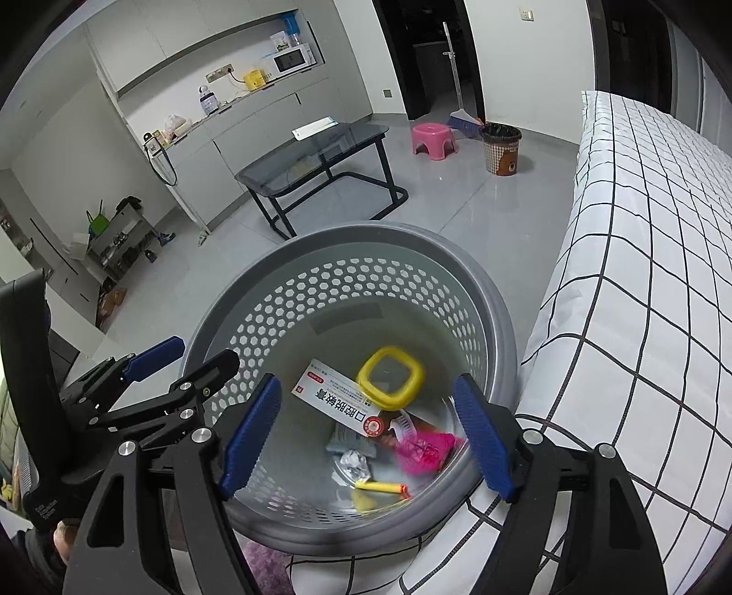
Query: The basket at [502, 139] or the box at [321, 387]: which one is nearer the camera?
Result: The box.
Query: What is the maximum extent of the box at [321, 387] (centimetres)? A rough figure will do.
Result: ~11 cm.
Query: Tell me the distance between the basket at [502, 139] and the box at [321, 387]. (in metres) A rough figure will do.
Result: ~1.58 m.
